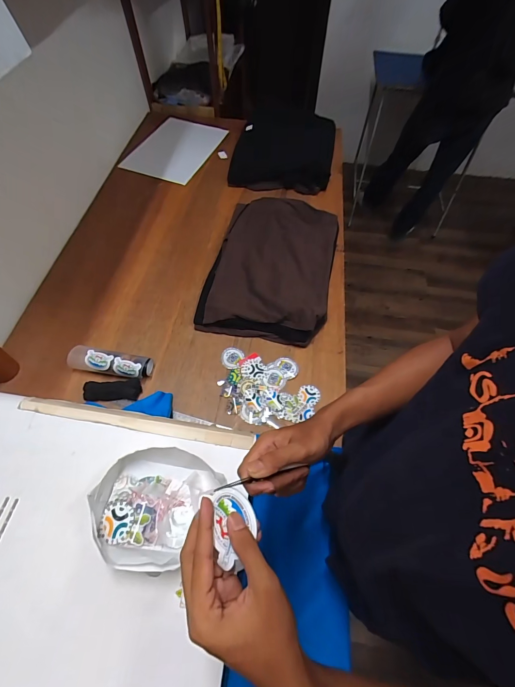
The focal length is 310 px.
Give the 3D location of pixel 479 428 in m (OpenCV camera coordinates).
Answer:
(0.192, 0.073, 0.272)

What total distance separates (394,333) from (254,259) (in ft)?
3.94

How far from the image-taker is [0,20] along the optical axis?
41.1 cm

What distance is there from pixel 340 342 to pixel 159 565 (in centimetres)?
63.1

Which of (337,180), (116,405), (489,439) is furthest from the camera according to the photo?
(337,180)

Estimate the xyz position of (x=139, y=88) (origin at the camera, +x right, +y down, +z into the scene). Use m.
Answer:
(-0.512, -1.107, 1.361)

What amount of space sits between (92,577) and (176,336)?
20.70 inches

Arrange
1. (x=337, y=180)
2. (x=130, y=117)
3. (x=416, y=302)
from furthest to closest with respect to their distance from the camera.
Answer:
(x=416, y=302), (x=130, y=117), (x=337, y=180)

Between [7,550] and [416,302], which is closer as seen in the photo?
[7,550]

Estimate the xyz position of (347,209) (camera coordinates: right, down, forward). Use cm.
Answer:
(63.4, -94.1, 221.1)

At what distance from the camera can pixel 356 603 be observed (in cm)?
48.3

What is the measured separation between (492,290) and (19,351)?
97.6 cm

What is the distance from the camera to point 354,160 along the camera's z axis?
2.43 metres

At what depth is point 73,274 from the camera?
0.94 meters

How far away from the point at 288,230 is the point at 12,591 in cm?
96.4

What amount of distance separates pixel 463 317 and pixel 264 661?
1975 mm

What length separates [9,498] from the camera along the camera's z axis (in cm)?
49.5

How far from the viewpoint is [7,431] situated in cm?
54.0

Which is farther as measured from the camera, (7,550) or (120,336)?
(120,336)

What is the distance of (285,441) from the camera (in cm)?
36.2

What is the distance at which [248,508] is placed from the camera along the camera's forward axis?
317mm

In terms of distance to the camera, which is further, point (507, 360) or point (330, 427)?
point (330, 427)

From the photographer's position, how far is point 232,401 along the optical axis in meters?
0.75
